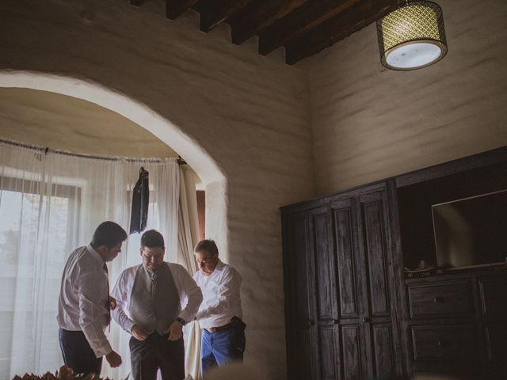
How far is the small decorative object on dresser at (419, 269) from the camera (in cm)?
423.4
